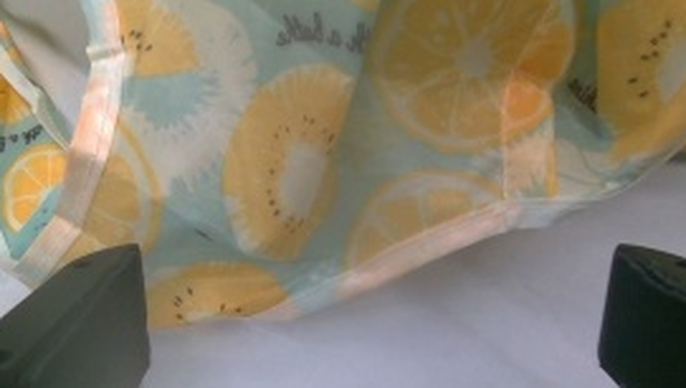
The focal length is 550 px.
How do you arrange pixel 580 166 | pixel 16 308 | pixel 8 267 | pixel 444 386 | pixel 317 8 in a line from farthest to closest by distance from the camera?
pixel 8 267, pixel 444 386, pixel 580 166, pixel 317 8, pixel 16 308

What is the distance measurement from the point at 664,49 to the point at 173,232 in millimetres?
118

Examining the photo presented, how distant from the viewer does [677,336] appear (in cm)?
7.8

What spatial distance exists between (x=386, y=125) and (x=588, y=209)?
0.07 metres

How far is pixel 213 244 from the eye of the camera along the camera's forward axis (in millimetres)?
129

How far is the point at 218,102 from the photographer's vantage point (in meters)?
0.13

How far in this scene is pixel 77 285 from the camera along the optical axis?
7.8 cm

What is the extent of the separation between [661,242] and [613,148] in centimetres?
4.6

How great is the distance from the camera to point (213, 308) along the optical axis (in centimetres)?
14.7

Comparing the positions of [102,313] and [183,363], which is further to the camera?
[183,363]

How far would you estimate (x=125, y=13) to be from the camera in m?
0.13

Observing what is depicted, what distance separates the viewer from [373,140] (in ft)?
0.44

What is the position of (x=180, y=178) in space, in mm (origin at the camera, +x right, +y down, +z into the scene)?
(-37, -3, 124)

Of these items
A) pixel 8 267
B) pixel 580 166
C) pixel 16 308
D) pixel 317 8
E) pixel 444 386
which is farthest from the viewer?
pixel 8 267

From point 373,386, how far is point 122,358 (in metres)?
0.09

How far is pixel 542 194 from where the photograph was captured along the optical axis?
0.13 meters

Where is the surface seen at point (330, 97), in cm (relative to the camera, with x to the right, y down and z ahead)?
(-0.3, -2.0, 11.7)

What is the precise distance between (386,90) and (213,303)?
0.07m

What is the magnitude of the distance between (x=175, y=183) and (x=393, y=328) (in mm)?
77

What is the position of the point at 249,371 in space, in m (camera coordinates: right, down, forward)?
(-0.028, 0.054, 0.162)

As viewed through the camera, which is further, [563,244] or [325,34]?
[563,244]

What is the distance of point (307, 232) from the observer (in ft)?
0.43

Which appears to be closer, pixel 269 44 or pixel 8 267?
pixel 269 44
